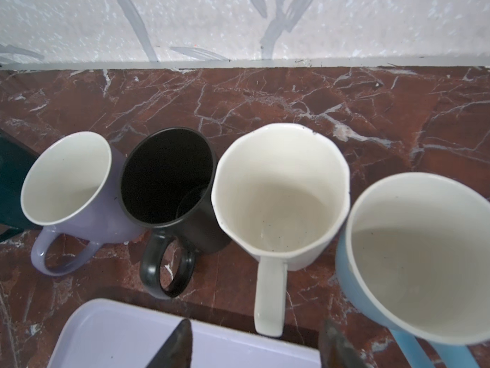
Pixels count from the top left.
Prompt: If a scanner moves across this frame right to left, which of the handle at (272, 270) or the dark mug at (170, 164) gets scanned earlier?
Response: the handle

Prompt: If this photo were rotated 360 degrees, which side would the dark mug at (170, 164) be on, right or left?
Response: left

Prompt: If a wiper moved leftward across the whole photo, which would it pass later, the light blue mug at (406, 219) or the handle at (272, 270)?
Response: the handle

